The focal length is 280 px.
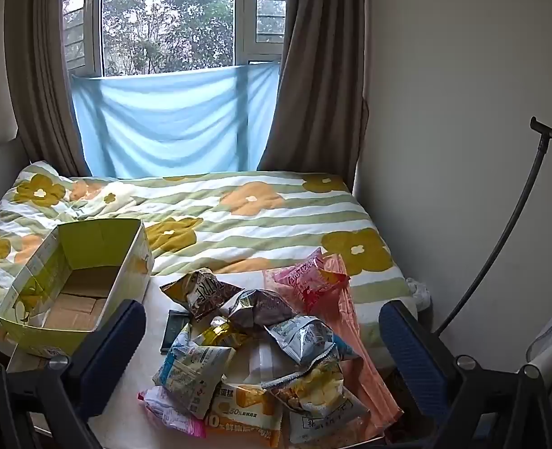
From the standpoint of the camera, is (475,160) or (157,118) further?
(157,118)

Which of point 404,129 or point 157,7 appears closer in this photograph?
point 404,129

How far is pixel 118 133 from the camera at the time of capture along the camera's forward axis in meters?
1.379

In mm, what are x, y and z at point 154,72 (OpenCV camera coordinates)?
(-745, -954, 1420)

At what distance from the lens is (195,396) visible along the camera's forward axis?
0.954 ft

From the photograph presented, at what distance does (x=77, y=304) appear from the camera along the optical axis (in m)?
0.460

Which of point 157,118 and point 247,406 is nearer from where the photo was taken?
point 247,406

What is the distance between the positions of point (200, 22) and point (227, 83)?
50.8 centimetres

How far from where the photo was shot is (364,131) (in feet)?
4.785

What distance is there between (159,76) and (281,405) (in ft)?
5.158

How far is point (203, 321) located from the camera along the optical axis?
44.4 centimetres

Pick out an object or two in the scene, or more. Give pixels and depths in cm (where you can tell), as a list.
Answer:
- orange cracker packet (246,413): 28.7 cm
- pink packet (314,277): 49.2 cm
- curved lamp stand (506,234)

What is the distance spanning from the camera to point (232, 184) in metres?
1.259

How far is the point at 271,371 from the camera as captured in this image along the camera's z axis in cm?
34.6

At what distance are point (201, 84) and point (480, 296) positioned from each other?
1.569 m

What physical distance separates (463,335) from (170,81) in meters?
1.734

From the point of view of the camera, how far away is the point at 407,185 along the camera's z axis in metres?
1.057

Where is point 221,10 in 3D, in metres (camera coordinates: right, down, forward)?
(-0.314, -1.327, 1.314)
